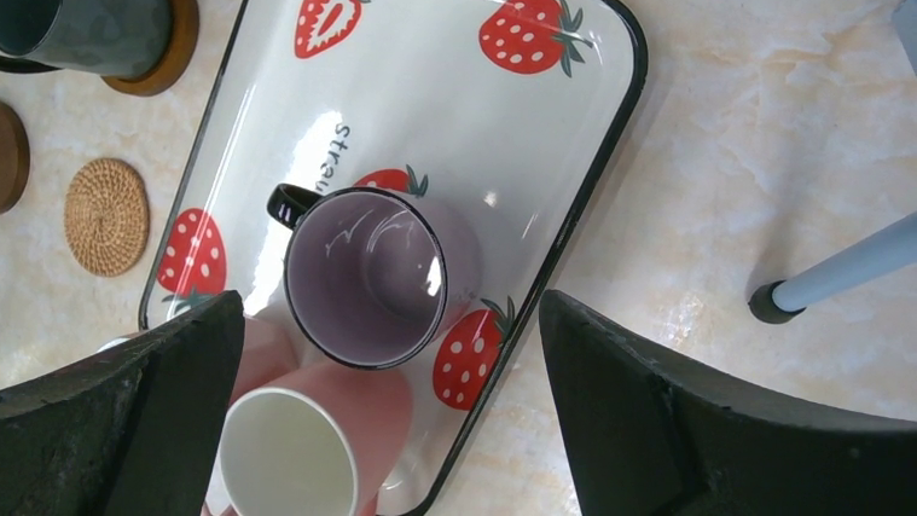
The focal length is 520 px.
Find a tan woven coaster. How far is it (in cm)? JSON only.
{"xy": [108, 204], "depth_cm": 43.4}
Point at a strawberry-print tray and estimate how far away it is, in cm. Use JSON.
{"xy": [435, 69], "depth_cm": 32.6}
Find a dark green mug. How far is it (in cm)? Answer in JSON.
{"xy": [71, 5], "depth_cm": 32.1}
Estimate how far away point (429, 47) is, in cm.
32.7
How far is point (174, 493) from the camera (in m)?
0.102
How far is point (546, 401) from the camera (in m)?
0.312
